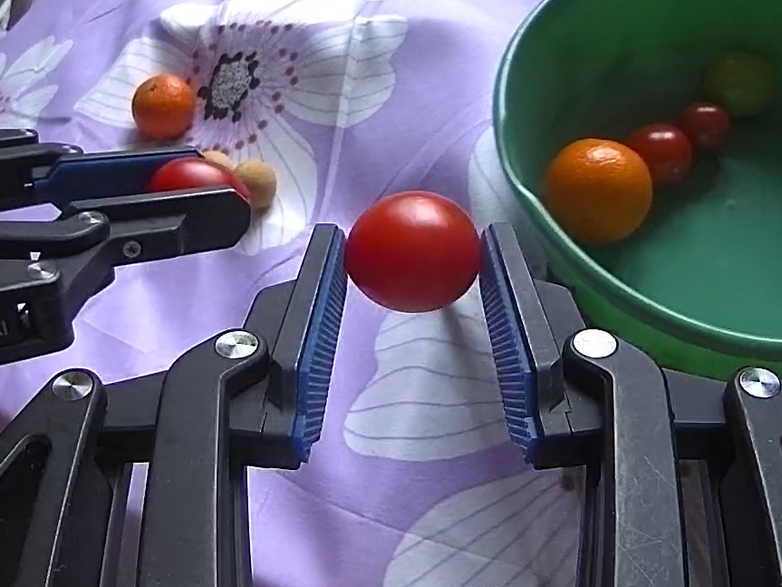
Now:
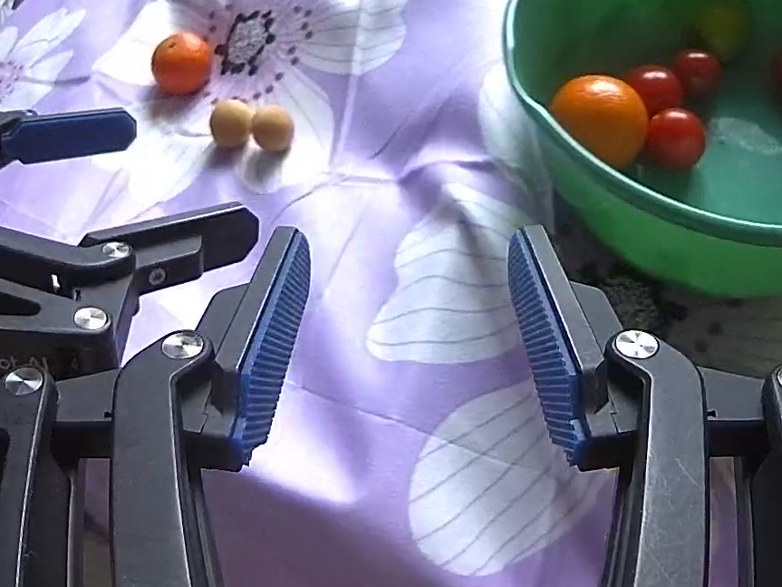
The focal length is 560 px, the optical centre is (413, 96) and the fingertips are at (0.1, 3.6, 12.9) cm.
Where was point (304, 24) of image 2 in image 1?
[289, 69]
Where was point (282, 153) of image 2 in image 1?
[263, 212]
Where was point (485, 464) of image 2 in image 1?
[463, 559]
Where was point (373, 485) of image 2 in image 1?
[344, 583]
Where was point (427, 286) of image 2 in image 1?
[407, 377]
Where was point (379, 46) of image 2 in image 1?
[366, 96]
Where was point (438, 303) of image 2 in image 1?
[418, 396]
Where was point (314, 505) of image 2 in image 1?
out of view
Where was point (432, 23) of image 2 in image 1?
[424, 72]
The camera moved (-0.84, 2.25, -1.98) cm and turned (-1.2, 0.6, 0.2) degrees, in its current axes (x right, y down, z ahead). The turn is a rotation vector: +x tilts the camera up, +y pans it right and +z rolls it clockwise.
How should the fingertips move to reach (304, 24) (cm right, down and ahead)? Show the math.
Match in image 1: (289, 69)
Lens distortion: small
Corrected for the turn = (289, 69) rotated by (1.2, -0.6, -0.2) degrees = (283, 58)
Shift in y = 58 - 24 = 34 px
Pixels from centre = 58 - 96 = -38 px
Depth = (focal length · move down - pixels from centre · move ahead) / shift = (560 · 2.25 - (-38) · (-1.98)) / 34 = (1260 - 75.24) / 34 = 1184.76 / 34 = 34.8 cm
Right of the camera ≈ -6.9 cm
Down from the camera ≈ -4.5 cm
Offset = (right, down, depth) - fingertips = (-6.9, -4.5, 34.8) - (0.1, 3.6, 12.9) = (-7.0, -8.1, 21.9) cm
Between the fingers? no
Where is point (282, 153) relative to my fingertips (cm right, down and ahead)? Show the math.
Match in image 1: (263, 212)
Lens distortion: small
Corrected for the turn = (263, 212) rotated by (1.2, -0.6, -0.2) degrees = (258, 201)
Shift in y = 201 - 153 = 48 px
Pixels from centre = 201 - 96 = 105 px
Depth = (focal length · move down - pixels from centre · move ahead) / shift = (560 · 2.25 - 105 · (-1.98)) / 48 = (1260 - (-207.9)) / 48 = 1467.9 / 48 = 30.6 cm
Right of the camera ≈ -7.4 cm
Down from the camera ≈ 3.2 cm
Offset = (right, down, depth) - fingertips = (-7.4, 3.2, 30.6) - (0.1, 3.6, 12.9) = (-7.5, -0.4, 17.7) cm
Between the fingers? no
